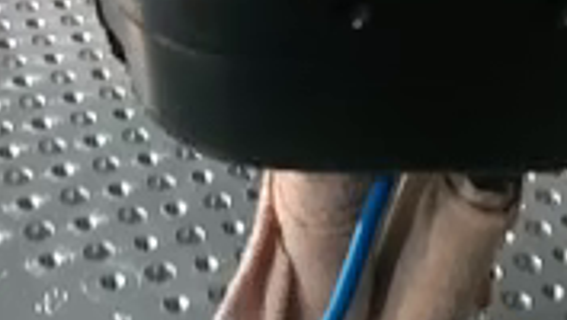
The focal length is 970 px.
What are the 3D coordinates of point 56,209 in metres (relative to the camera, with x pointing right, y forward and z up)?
(-0.070, 0.302, -0.015)

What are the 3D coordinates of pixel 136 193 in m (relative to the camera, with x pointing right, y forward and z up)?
(-0.047, 0.313, -0.011)

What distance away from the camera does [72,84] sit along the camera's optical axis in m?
0.362

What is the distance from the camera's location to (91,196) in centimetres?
31.0

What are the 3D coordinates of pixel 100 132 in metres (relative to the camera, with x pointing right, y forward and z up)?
(-0.063, 0.340, 0.009)

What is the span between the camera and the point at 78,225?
29.9 cm

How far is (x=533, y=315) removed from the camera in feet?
0.937

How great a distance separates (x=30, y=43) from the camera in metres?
0.384

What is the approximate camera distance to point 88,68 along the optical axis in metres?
0.373

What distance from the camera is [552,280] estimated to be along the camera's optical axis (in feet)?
0.984

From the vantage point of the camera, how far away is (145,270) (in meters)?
0.284

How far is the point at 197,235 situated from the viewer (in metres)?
0.301
